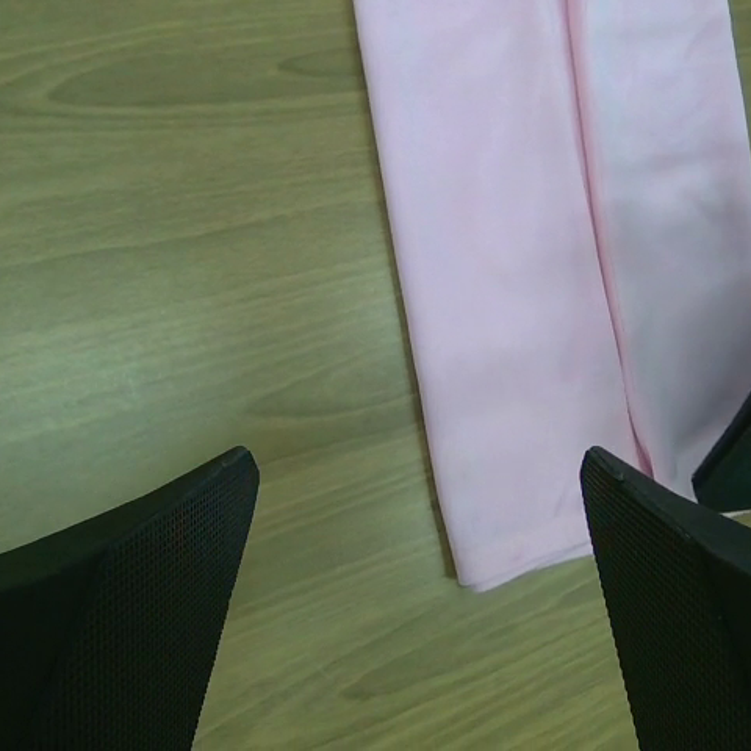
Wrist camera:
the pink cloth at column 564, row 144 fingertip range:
23.6 centimeters.
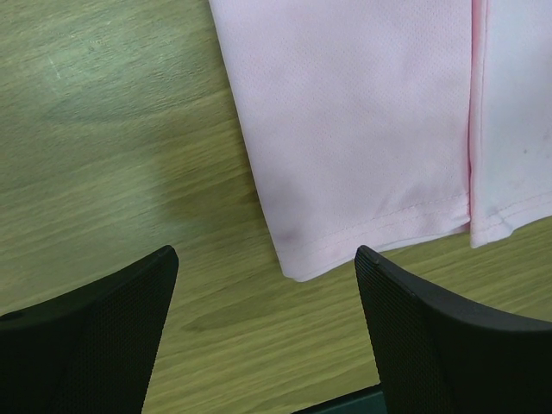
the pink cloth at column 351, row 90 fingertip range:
8.6 centimeters.
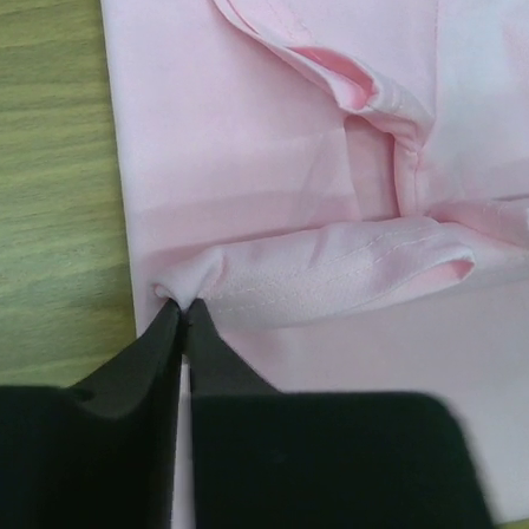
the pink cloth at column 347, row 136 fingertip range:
10.8 centimeters.
